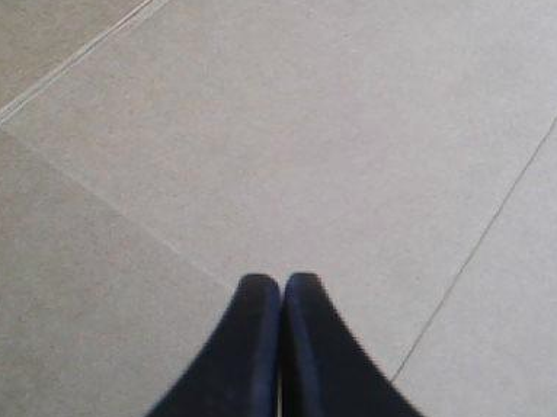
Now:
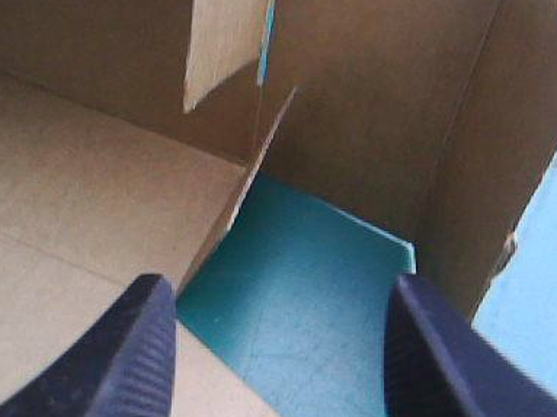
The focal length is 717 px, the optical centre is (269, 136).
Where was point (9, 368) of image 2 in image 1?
[115, 170]
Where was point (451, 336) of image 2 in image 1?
on the gripper
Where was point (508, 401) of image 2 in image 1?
on the gripper
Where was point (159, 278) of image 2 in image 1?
on the gripper
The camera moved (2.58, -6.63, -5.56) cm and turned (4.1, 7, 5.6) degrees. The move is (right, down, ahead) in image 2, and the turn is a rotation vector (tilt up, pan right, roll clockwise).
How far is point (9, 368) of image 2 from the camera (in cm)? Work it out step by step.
Match in image 1: (115, 170)
Lens distortion: small
Without the rotation = (115, 170) rotated by (-4.1, -7, -5.6) degrees = (26, 244)
Shift in y = 244 − 368 = -124 px
Pixels from centre = 244 − 136 = 108 px
Depth = (focal length × move down − pixels from centre × move ahead) / shift = (717 × (-6.63) − 108 × (-5.56)) / (-124) = (-4753.71 − (-600.48)) / (-124) = -4153.23 / (-124) = 33.5 cm
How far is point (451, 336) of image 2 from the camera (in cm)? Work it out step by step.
Match in image 1: it moves with the camera, so can't triangulate
Depth ≈ 9.6 cm
